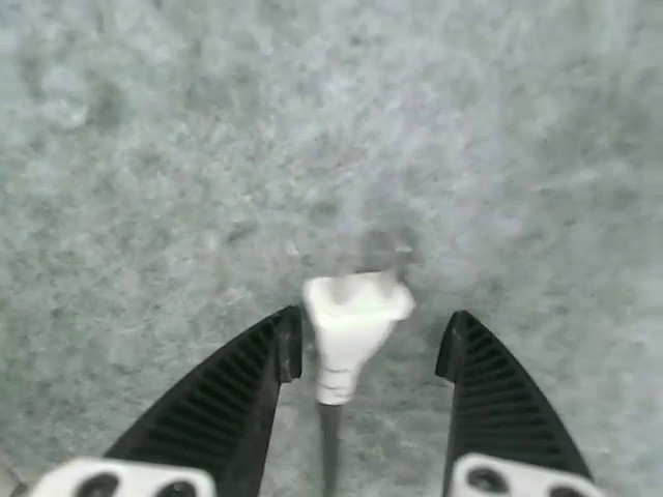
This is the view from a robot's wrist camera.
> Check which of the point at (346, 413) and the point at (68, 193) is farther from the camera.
The point at (346, 413).
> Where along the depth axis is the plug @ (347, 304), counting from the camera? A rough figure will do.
13 centimetres.
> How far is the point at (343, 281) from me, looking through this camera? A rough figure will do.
13 centimetres.
